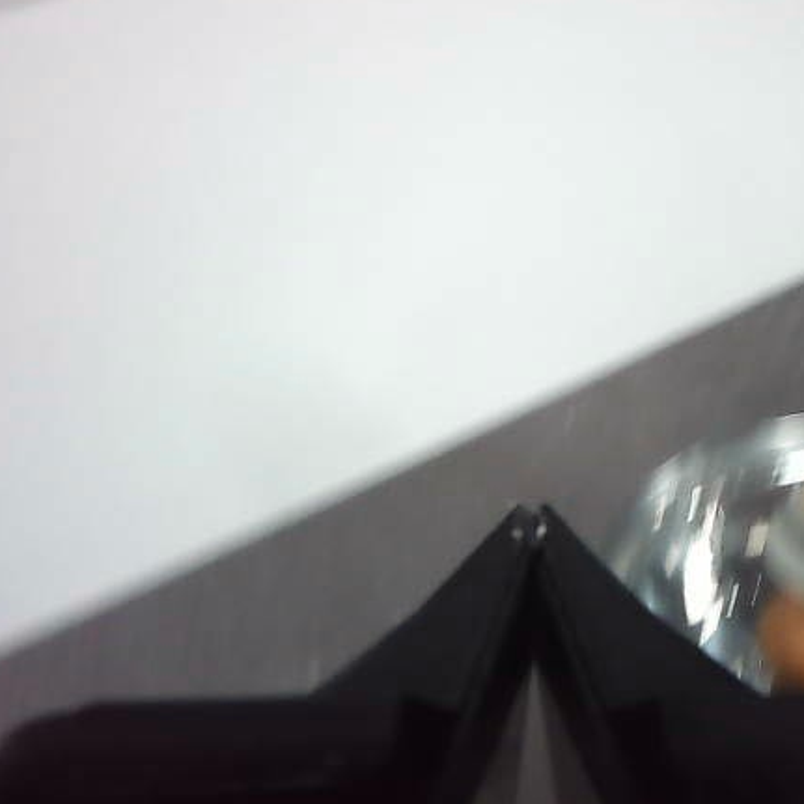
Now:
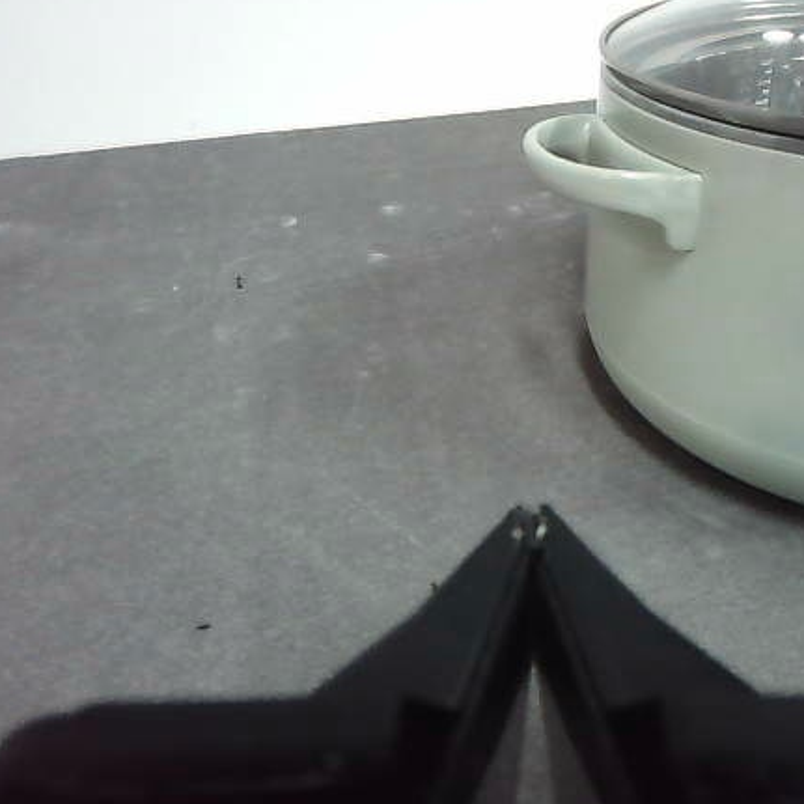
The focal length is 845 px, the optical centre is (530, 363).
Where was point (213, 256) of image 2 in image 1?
hidden
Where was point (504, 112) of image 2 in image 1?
[454, 454]
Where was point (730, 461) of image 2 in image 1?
out of view
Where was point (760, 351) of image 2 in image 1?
out of view
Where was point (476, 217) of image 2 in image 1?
hidden
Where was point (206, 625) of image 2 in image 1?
out of view
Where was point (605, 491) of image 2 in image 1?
out of view
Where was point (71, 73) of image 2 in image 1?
[63, 564]
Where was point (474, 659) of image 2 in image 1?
on the gripper
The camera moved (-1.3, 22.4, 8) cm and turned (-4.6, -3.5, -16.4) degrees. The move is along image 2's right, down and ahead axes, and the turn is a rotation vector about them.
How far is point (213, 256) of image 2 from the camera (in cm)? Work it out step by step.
Match in image 1: hidden, so can't triangulate
Depth ≈ 50.5 cm
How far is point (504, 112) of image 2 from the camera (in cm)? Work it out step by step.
Match in image 1: (454, 454)
Lens distortion: small
Corrected for the turn = (454, 454) rotated by (4.6, 3.5, 16.4) degrees = (493, 369)
Disparity in y = 369 − 112 = 257 px
Pixels from centre = 369 − 363 = 6 px
Depth = (focal length × move down − pixels from centre × move ahead) ÷ disparity = (845 × 22.4 − 6 × 8) ÷ 257 = (18928 − 48) ÷ 257 = 18880 ÷ 257 = 73.5 cm
